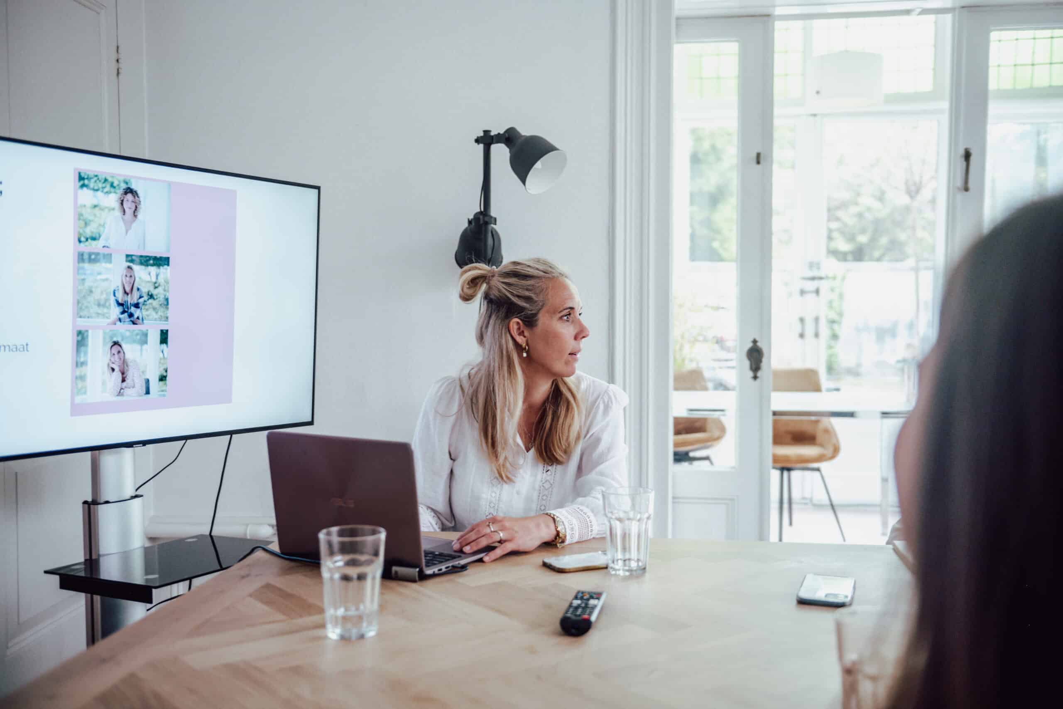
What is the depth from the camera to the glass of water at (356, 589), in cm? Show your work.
Edge pixels: (351, 525), (351, 639)
Physical size across the line of sight ≈ 14.9 cm
Size in the image = 639 − 525 = 114 px
Focal length ≈ 830 px
Distance from the camera = focal length × physical size ÷ size in the image = 830 × 14.9 ÷ 114 = 108.5 cm
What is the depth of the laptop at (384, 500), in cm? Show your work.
Edge pixels: (276, 531), (488, 549)
Physical size across the line of sight ≈ 34.1 cm
Size in the image = √((488 − 276)² + (549 − 531)²) = 213 px
Distance from the camera = focal length × physical size ÷ size in the image = 830 × 34.1 ÷ 213 = 132.9 cm
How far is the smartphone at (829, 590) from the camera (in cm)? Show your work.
Edge pixels: (799, 588), (854, 594)
Physical size across the line of sight ≈ 8.2 cm
Size in the image = √((854 − 799)² + (594 − 588)²) = 55 px
Distance from the camera = focal length × physical size ÷ size in the image = 830 × 8.2 ÷ 55 = 123.7 cm
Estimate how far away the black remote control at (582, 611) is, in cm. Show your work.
Edge pixels: (595, 591), (569, 635)
Physical size across the line of sight ≈ 7.0 cm
Size in the image = √((595 − 569)² + (635 − 591)²) = 51 px
Distance from the camera = focal length × physical size ÷ size in the image = 830 × 7.0 ÷ 51 = 113.9 cm
